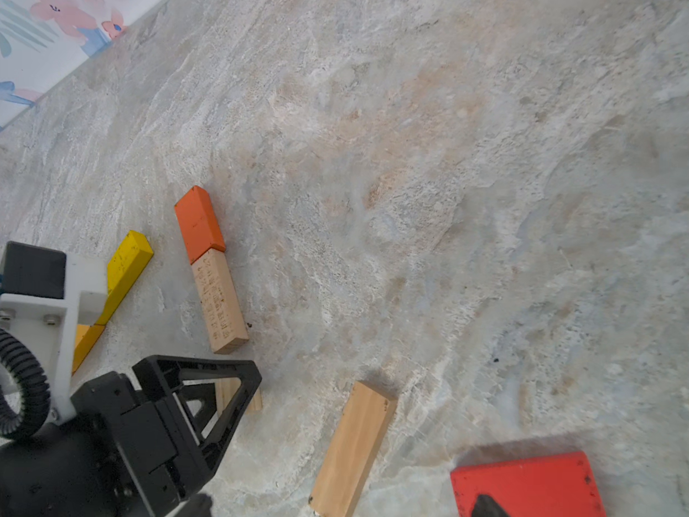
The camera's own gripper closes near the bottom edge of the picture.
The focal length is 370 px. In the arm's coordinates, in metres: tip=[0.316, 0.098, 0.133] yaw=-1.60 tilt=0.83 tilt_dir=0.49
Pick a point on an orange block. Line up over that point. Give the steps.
Orange block: at (200, 228)
Going straight down, the gripper lands at: (455, 454)
Offset right in the image ≈ -0.191 m
Offset up in the image ≈ 0.153 m
Image right, in the arm's axes = (cos(yaw), sin(yaw)) = (cos(-1.60), sin(-1.60)) = (-0.029, -1.000)
Image up, in the arm's axes = (-sin(yaw), cos(yaw)) = (1.000, -0.029)
Move = offset right · image right + offset up · image up = -0.191 · (-0.029, -1.000) + 0.153 · (1.000, -0.029) = (0.159, 0.187) m
Target = tip + move = (0.316, 0.098) + (0.159, 0.187) = (0.475, 0.285) m
Distance to move = √(0.159² + 0.187²) = 0.245 m
Already lined up (within 0.02 m)? 0.245 ≥ 0.02, so no
